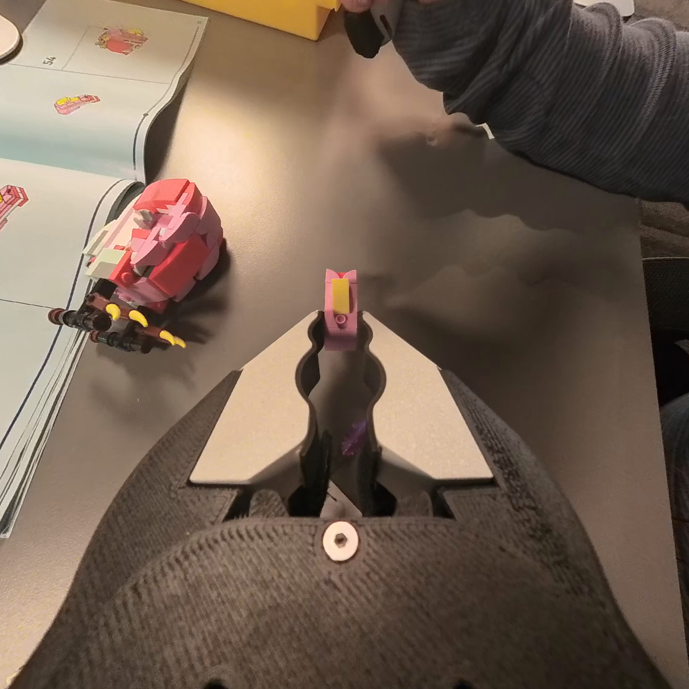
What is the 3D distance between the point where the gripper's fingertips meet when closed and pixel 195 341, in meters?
0.084

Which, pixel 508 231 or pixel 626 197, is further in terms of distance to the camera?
pixel 626 197

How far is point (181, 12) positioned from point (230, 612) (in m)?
0.405

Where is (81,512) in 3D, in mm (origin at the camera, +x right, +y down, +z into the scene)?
(-117, 75, 128)

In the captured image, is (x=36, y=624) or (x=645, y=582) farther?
(x=645, y=582)

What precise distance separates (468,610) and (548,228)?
0.824ft

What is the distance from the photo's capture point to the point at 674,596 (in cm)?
14.4

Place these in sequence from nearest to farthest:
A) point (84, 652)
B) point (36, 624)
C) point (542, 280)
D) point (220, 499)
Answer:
point (84, 652) < point (220, 499) < point (36, 624) < point (542, 280)

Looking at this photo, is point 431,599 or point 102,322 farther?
point 102,322

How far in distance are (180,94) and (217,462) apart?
0.922ft

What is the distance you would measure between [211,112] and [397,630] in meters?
0.296

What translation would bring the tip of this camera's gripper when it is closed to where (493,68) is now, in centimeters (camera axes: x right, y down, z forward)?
(9.6, -16.3, 3.4)

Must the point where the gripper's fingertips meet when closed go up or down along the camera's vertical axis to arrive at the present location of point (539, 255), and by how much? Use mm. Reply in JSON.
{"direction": "up", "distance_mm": 48}

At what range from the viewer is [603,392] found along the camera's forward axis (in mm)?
176

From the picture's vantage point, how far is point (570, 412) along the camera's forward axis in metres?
0.169

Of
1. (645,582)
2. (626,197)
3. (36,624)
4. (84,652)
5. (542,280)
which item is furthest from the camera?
(626,197)

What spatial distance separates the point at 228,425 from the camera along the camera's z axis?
76mm

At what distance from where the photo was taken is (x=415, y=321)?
178 mm

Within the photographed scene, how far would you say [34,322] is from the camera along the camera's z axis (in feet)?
0.492

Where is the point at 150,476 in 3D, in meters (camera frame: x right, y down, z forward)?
(-0.043, 0.029, 0.064)

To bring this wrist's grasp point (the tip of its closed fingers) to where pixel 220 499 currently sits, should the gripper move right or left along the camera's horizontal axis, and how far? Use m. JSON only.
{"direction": "left", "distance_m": 0.026}

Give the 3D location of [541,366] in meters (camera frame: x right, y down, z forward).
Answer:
(0.121, 0.013, 0.177)

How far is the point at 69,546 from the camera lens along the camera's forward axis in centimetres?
12.4

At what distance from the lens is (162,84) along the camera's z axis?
21.4 cm

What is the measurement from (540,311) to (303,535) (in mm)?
203

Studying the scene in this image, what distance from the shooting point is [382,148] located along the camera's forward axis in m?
0.223

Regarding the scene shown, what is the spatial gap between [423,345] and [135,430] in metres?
0.159
